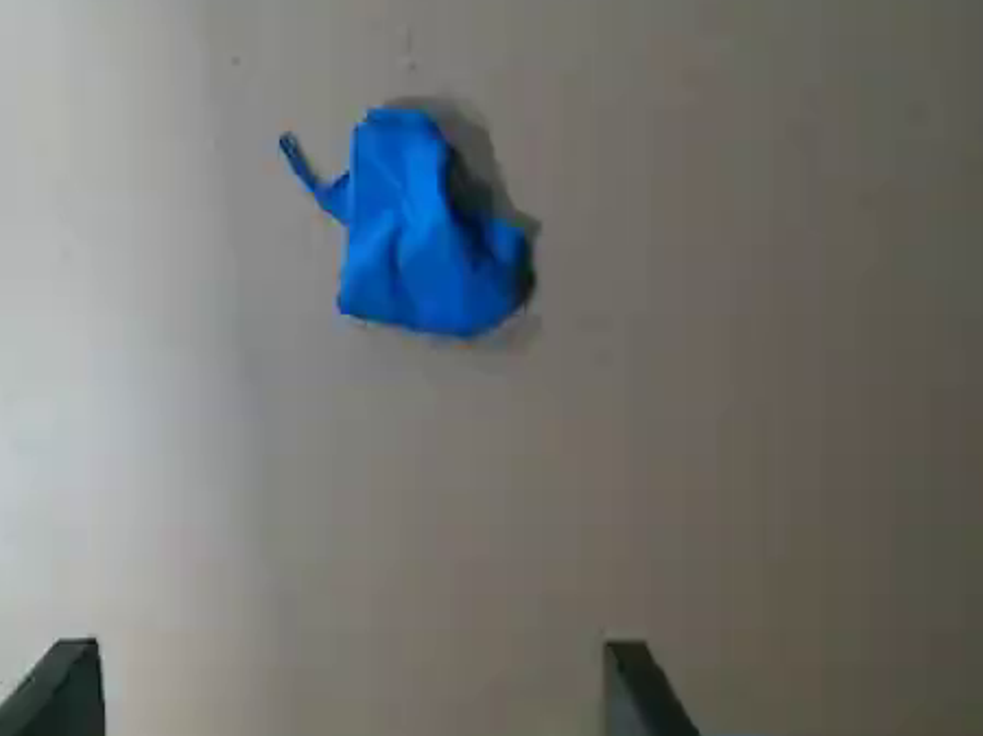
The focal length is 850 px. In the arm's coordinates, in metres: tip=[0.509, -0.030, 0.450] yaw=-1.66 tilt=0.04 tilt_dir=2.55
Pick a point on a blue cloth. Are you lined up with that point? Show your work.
Blue cloth: at (433, 267)
Going straight down, the gripper lands at: (406, 336)
Gap right in the image ≈ 0.019 m
Gap up in the image ≈ 0.050 m
Image right, in the arm's axes = (cos(yaw), sin(yaw)) = (cos(-1.66), sin(-1.66)) = (-0.089, -0.996)
Image up, in the arm's axes = (-sin(yaw), cos(yaw)) = (0.996, -0.089)
Move = gap right * image right + gap up * image up = 0.019 * (-0.089, -0.996) + 0.050 * (0.996, -0.089) = (0.048, -0.023) m
Target = tip + move = (0.509, -0.030) + (0.048, -0.023) = (0.557, -0.053) m
Length of the move = sqrt(0.048^2 + (-0.023)^2) = 0.053 m
Lined up (within 0.02 m)? 0.053 >= 0.02, so no
